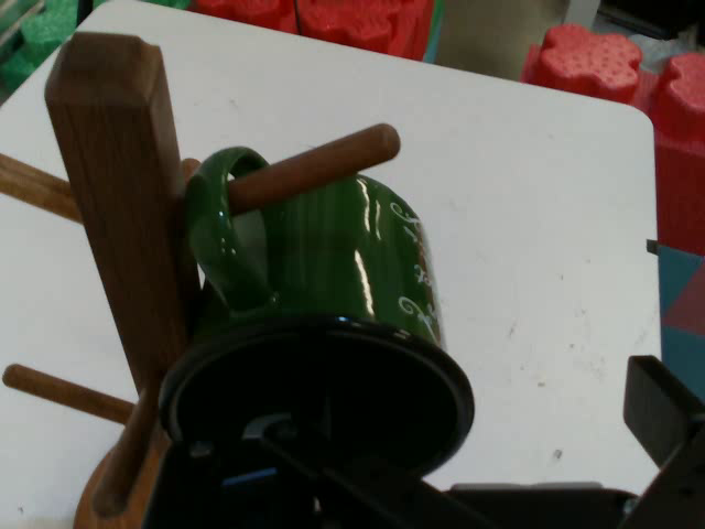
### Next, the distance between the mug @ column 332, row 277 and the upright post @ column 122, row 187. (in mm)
I get 57 mm.

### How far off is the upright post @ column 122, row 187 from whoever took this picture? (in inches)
Roughly 6.2 in.

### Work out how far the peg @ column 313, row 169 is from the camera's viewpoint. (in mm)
About 160 mm from the camera.

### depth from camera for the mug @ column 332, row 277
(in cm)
It's roughly 17.8 cm from the lens.

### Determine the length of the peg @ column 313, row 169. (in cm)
About 4.5 cm, I think.

